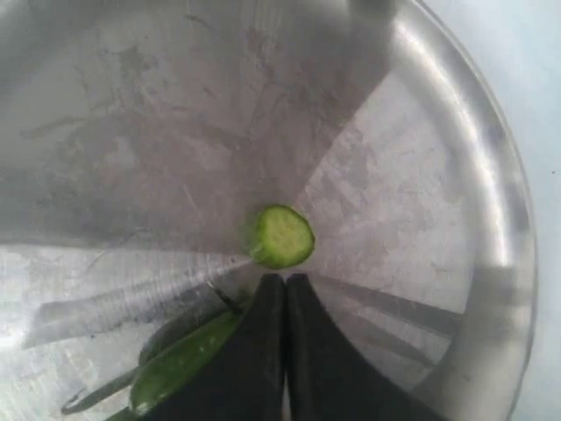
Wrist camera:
The green vegetable near 281,239 has a width of 1 inch.
From where the picture was taken, the green vegetable near 281,239 is about 6 inches away.
